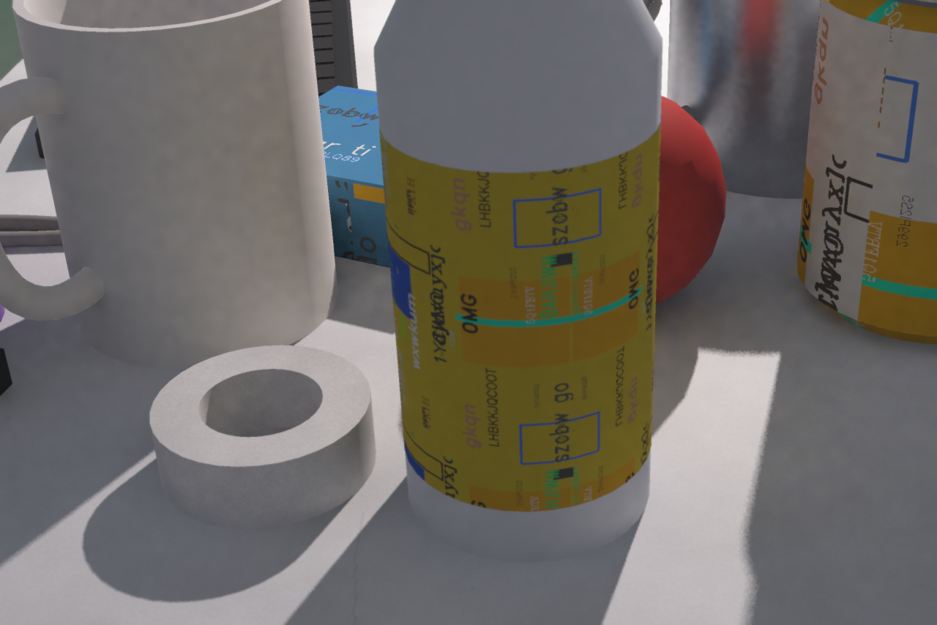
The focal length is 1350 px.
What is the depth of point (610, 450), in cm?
31.1
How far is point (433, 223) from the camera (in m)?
0.283
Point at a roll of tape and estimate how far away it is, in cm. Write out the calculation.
Pixel: (266, 465)
Edge pixels: (155, 453), (373, 420)
Size in the image = √((373 - 155)² + (453 - 420)²) = 220 px
True size ≈ 5.5 cm
Depth = focal length · true size / size in the image = 1350 · 5.5 / 220 = 33.8 cm
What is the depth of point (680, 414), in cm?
37.0
